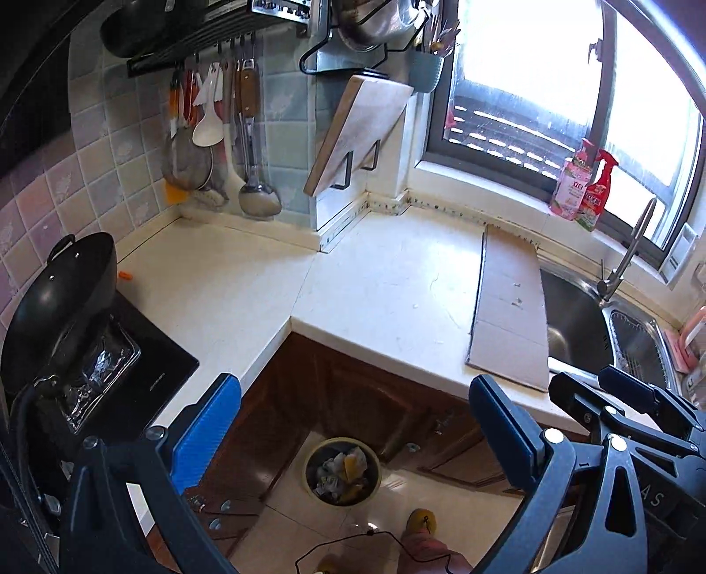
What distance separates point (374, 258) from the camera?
573mm

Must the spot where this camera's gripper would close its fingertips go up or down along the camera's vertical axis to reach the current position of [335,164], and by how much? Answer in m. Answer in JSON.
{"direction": "up", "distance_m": 0.266}

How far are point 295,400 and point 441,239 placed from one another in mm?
558

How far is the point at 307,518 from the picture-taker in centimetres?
73.9

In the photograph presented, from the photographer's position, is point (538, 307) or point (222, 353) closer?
point (222, 353)

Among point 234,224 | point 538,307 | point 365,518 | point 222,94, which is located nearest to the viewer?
point 222,94

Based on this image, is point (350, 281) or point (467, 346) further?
point (350, 281)

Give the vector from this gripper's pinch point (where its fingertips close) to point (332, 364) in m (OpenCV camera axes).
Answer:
(-0.035, 0.091, 0.377)

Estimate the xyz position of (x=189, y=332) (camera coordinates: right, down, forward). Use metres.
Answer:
(-0.277, 0.059, 0.407)

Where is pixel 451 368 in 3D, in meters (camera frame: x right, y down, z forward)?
(0.155, 0.107, 0.387)

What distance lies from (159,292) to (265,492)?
708 millimetres

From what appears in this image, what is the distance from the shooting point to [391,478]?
0.863 meters

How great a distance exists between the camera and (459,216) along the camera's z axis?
2.456ft

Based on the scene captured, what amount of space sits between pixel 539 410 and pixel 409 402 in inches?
9.50

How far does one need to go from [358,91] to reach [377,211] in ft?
1.457

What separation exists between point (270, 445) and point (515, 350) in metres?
0.607

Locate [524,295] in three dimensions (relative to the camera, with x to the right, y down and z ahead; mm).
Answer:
(380, -7, 503)

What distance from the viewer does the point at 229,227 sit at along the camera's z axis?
2.115 feet

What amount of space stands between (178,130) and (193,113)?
0.077 metres

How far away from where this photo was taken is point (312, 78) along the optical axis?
33.9 centimetres

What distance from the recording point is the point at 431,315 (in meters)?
0.462

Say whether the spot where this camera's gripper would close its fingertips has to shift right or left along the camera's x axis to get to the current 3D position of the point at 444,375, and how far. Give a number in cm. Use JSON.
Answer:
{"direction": "right", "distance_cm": 14.0}

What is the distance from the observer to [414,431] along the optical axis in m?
0.547

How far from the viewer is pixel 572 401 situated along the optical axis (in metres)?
0.098

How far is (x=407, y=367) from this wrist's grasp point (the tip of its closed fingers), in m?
0.288

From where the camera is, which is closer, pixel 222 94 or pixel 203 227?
pixel 222 94

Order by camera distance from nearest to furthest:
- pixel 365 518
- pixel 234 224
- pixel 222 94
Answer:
pixel 222 94, pixel 234 224, pixel 365 518
